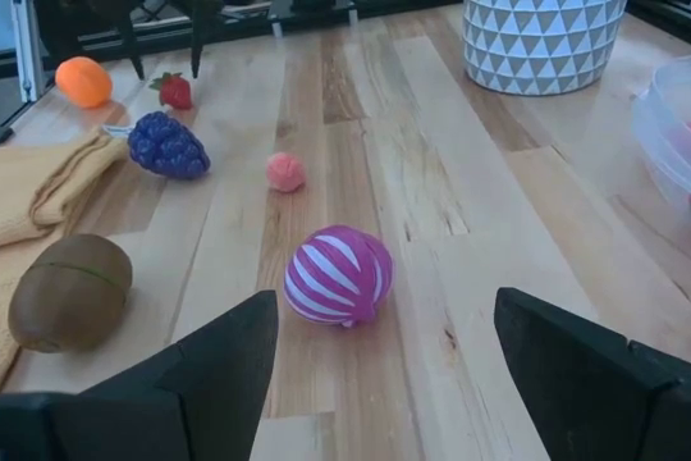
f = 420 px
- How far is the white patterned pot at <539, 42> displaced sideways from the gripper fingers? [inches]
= right: 5.5
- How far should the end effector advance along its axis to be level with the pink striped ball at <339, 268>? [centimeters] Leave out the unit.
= 7.4
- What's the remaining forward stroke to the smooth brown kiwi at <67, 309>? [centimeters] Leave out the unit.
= 8.1
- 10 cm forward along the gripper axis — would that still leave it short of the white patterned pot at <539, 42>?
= yes
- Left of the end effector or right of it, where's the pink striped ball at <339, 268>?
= left
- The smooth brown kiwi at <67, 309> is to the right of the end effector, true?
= no
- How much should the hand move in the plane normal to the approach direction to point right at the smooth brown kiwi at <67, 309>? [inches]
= left: 5.9, then down: 2.0
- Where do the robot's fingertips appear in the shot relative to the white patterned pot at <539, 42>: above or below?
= below
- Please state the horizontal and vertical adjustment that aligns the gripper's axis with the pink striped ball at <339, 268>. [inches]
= left: 0.6, then down: 1.0
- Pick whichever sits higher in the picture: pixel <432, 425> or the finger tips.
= the finger tips
